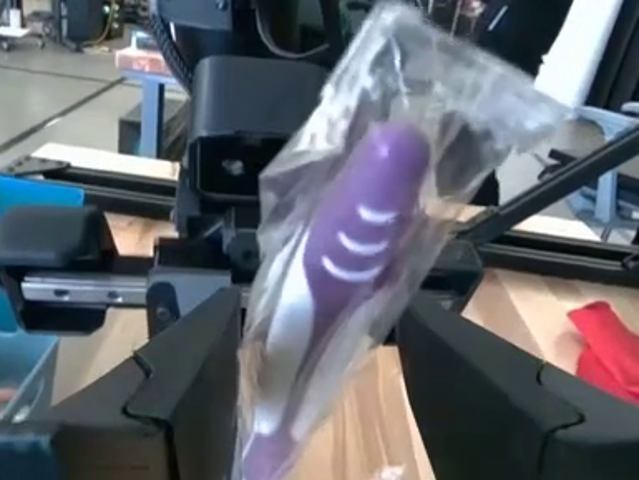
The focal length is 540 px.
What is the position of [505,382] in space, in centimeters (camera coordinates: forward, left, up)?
(7.1, -2.3, -1.8)

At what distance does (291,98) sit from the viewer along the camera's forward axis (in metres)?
0.182

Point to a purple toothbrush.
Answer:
(344, 243)

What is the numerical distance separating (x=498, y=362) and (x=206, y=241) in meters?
0.144

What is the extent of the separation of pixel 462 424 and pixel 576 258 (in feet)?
1.966

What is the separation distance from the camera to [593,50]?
4809 mm

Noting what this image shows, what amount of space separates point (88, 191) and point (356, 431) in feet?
1.300

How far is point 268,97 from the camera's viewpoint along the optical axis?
181mm

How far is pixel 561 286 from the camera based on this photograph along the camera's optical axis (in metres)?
0.593

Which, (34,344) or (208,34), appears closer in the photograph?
(208,34)

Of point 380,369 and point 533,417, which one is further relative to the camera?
point 380,369

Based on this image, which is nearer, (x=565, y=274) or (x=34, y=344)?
(x=34, y=344)

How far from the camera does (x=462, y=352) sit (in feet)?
0.263

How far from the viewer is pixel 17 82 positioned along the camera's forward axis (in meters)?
4.036

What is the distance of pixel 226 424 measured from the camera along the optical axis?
0.292ft

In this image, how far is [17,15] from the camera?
483.5 cm

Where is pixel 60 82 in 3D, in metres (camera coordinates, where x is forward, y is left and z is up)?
(4.230, 2.139, 1.302)

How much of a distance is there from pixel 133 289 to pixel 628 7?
5.713 meters
